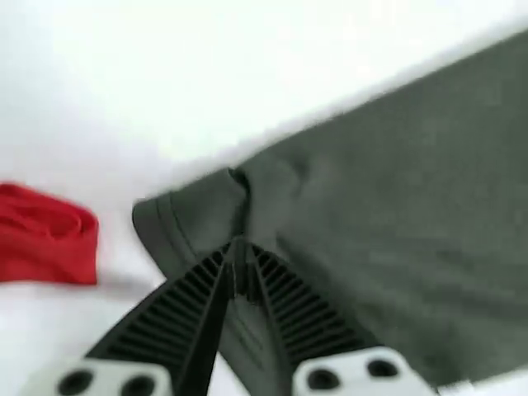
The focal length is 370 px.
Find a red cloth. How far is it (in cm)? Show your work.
Pixel: (48, 234)
Opposite edges: (46, 281), (49, 196)
Size in the image = √((49 - 46)² + (281 - 196)²) = 85 px
Physical size ≈ 3.7 cm
Distance from the camera = focal length · physical size / size in the image = 370 · 3.7 / 85 = 16.1 cm
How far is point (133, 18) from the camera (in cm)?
13.6
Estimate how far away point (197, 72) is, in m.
0.142
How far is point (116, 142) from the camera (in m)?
0.153
